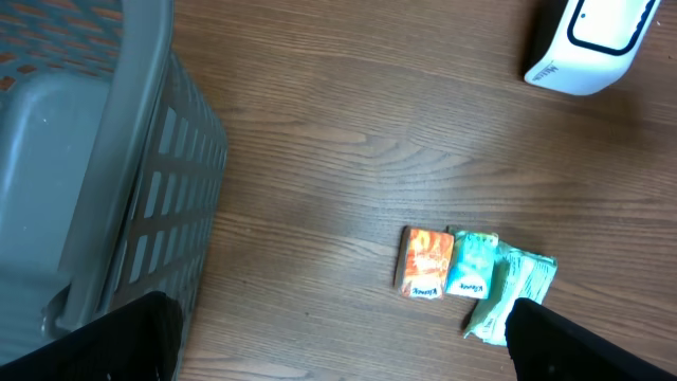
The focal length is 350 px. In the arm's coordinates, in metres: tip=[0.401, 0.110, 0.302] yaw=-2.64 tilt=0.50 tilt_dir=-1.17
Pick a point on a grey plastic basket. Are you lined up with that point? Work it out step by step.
Grey plastic basket: pixel (113, 146)
Where the gripper would land: (323, 231)
Offset right in the picture ≈ -0.075 m
Offset up in the picture ≈ 0.048 m
Picture right, in the arm's axes = (cos(yaw), sin(yaw)) = (cos(-2.64), sin(-2.64)) = (-0.877, -0.481)
Picture up, in the arm's axes = (-sin(yaw), cos(yaw)) = (0.481, -0.877)
Move = offset right × picture right + offset up × picture up = -0.075 × (-0.877, -0.481) + 0.048 × (0.481, -0.877) = (0.089, -0.006) m
Goal = tip + move = (0.401, 0.110) + (0.089, -0.006) = (0.490, 0.104) m
Length of the move = √(0.089² + (-0.006)²) = 0.089 m
Lined up (within 0.02 m)? 0.089 ≥ 0.02, so no
